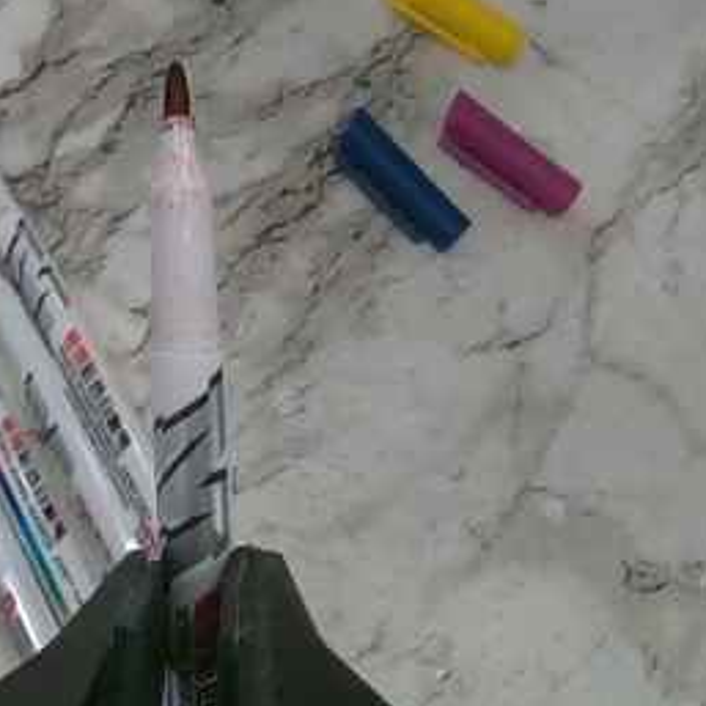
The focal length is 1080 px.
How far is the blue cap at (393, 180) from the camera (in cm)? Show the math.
True size: about 4.0 cm
Opposite edges: (343, 130), (454, 241)
Size in the image = sqrt((454 - 343)^2 + (241 - 130)^2) = 157 px
Distance from the camera = focal length * true size / size in the image = 1080 * 4.0 / 157 = 27.5 cm
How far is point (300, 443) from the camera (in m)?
0.261
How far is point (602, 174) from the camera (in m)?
0.299
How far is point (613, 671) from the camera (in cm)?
26.5
